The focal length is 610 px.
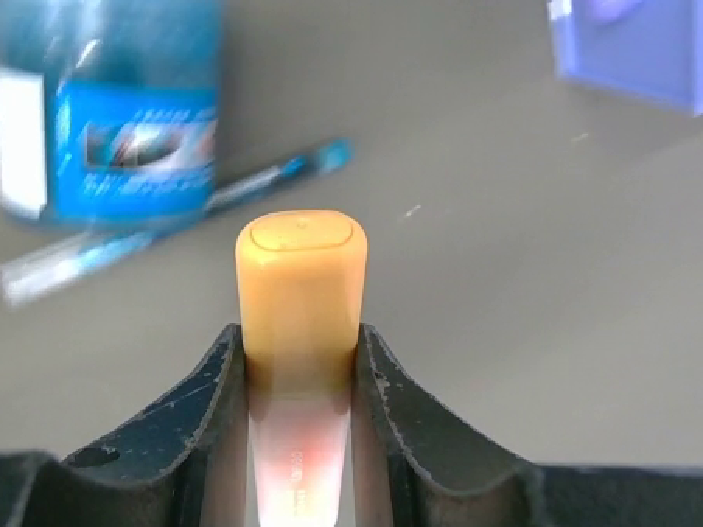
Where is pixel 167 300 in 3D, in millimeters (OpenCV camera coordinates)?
(-77, 16, 251)

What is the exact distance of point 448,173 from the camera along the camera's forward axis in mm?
267

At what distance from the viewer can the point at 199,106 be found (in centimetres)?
17.7

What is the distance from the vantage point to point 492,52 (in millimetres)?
253

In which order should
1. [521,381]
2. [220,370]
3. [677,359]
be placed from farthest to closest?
[677,359] → [521,381] → [220,370]

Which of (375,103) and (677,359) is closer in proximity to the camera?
(375,103)

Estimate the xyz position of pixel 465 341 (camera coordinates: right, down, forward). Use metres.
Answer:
(0.056, 0.038, 0.305)

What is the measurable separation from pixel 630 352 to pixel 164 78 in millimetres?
288

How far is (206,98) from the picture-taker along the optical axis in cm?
18.0

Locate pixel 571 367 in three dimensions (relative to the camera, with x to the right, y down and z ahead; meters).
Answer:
(0.118, 0.056, 0.333)

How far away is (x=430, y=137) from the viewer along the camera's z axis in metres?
0.259

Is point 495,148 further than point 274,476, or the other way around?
point 495,148

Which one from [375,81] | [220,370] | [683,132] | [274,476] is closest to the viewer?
[220,370]

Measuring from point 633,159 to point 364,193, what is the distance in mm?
134

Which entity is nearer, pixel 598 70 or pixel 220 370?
pixel 220 370

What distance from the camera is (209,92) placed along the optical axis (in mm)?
181

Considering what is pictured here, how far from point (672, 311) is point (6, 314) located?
0.328 metres

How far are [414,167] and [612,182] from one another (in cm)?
10.3

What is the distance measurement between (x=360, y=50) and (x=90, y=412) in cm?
19.0

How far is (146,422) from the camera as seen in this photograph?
0.287ft

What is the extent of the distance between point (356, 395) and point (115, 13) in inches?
4.50

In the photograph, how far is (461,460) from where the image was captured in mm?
74

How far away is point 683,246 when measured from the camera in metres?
0.323
